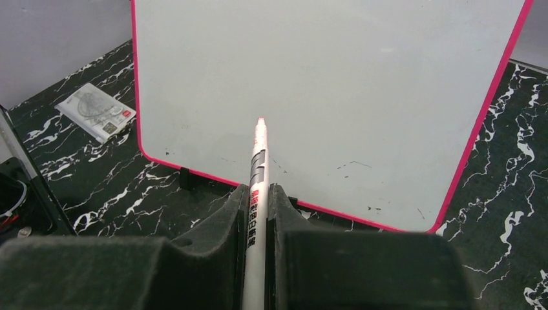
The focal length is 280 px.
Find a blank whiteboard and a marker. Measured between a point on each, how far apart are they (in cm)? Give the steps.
Blank whiteboard: pixel (362, 74), depth ≈ 27.9 cm
Marker: pixel (256, 252), depth ≈ 11.0 cm
Gap across the image ≈ 15.3 cm
Depth gap = 27.9 - 11.0 = 16.9 cm
Straight-line distance = √(gap across the image² + depth gap²) = √(15.3² + 16.9²) = 22.8 cm
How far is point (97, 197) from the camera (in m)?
0.435
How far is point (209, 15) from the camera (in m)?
0.318
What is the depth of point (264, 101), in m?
0.331
